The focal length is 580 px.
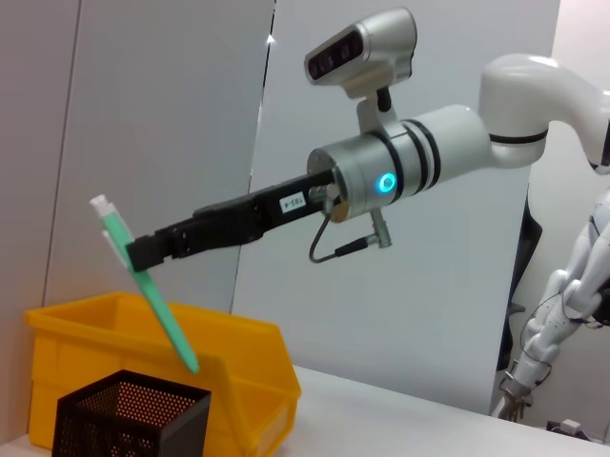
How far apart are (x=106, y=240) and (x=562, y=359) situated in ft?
7.993

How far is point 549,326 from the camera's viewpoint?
1.905m

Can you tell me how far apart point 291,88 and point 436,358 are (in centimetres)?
45.2

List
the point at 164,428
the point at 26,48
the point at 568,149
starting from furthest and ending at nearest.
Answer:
the point at 568,149
the point at 26,48
the point at 164,428

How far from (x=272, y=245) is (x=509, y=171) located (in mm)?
357

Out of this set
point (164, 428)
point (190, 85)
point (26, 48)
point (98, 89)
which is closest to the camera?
point (164, 428)

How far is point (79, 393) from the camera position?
0.372 m

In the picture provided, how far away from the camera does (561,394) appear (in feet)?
8.373

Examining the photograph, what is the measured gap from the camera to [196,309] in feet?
1.955

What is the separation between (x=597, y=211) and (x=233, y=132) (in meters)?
1.583

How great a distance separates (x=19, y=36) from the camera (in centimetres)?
45.9

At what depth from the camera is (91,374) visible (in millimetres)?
485

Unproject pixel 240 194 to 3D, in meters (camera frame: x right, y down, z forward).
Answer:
(-0.088, -0.056, 0.877)

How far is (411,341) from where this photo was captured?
841 mm

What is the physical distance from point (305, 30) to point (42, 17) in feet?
1.534

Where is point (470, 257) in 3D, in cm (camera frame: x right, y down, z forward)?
(24.1, 3.7, 82.0)

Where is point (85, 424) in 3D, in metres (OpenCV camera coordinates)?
(-0.127, 0.115, 0.349)

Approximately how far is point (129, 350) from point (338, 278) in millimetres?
440

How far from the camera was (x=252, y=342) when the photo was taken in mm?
575

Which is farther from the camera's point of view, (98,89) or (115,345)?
(98,89)

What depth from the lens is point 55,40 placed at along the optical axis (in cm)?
49.5

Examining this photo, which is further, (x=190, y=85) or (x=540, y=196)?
(x=540, y=196)

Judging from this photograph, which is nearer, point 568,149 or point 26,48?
point 26,48
